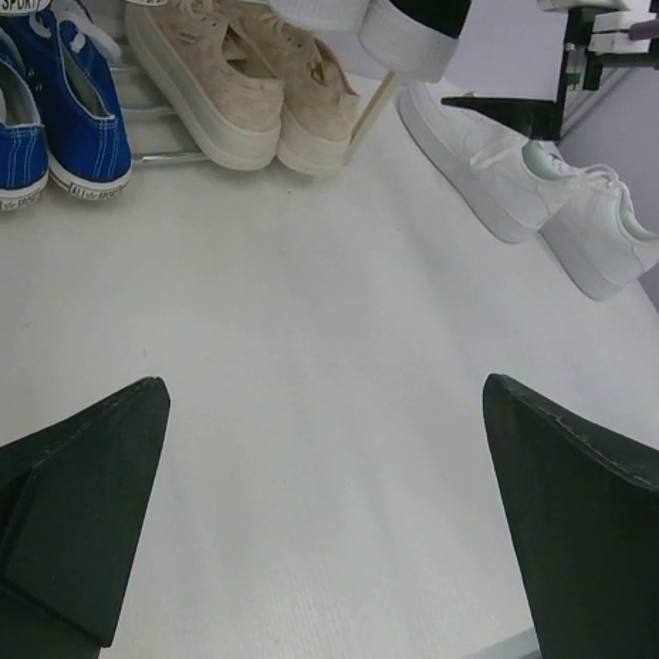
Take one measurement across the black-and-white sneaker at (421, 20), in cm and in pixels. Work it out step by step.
Actual size ≈ 7.0 cm
Edges: (371, 4), (461, 33)
Apparent size = √((461 - 371)² + (33 - 4)²) = 95 px
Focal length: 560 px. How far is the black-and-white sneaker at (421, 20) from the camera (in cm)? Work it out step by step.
Distance from the camera = focal length · actual size / apparent size = 560 · 7.0 / 95 = 41.3 cm
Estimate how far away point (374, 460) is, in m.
0.47
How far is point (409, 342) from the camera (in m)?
0.56
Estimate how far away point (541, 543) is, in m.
0.11
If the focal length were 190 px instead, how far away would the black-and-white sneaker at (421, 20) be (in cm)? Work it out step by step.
Distance from the camera = focal length · actual size / apparent size = 190 · 7.0 / 95 = 14.0 cm
